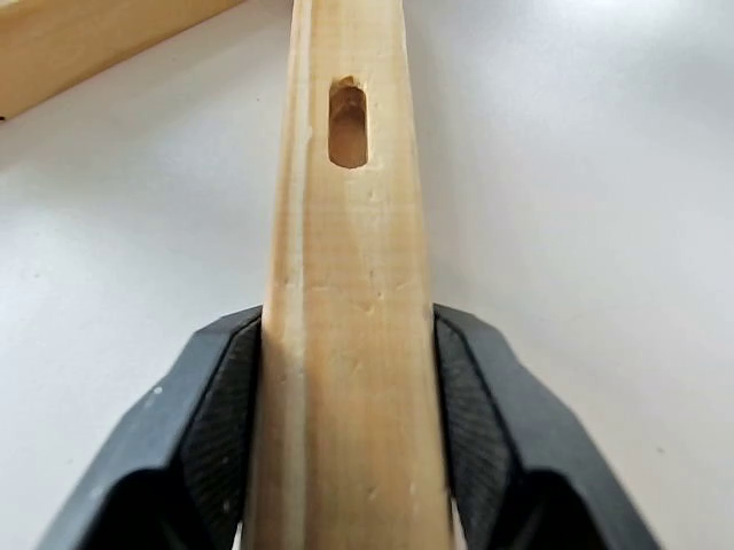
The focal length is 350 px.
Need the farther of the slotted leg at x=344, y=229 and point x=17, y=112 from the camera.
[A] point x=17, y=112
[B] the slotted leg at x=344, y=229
A
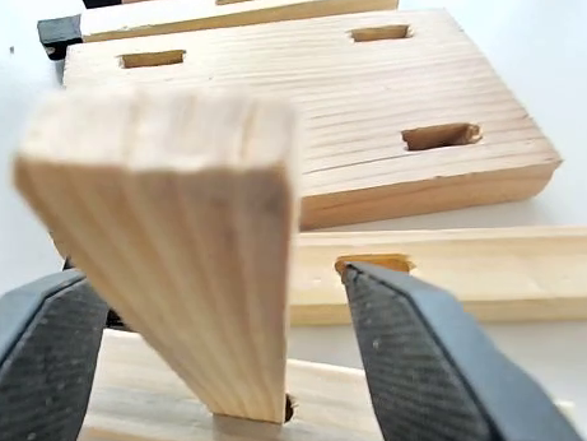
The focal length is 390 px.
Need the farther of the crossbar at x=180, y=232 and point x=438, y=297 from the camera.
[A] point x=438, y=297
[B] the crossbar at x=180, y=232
A
